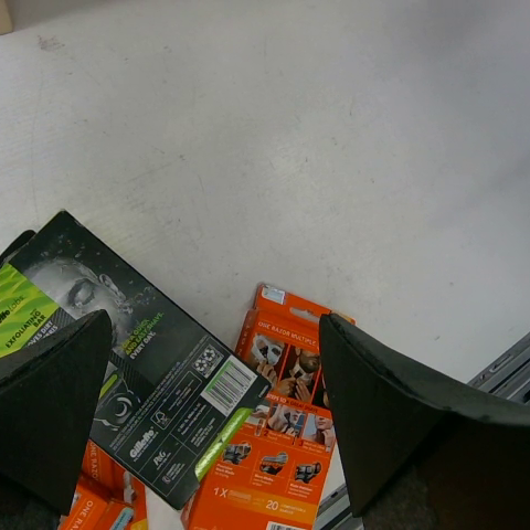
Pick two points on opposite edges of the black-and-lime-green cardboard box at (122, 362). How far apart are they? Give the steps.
Physical size ≈ 17.9 cm
Opposite edges: (3, 263), (223, 447)
Size in pixels = √((223 − 3)² + (447 − 263)²) = 287 px
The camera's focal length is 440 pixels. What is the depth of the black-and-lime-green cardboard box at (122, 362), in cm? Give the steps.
Distance from the camera = focal length × physical size / size in pixels = 440 × 17.9 / 287 = 27.4 cm
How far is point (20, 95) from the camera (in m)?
0.330
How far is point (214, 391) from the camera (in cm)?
27.6
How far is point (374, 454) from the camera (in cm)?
9.5
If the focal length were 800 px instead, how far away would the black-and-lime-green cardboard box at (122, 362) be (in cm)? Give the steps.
Distance from the camera = focal length × physical size / size in pixels = 800 × 17.9 / 287 = 49.9 cm
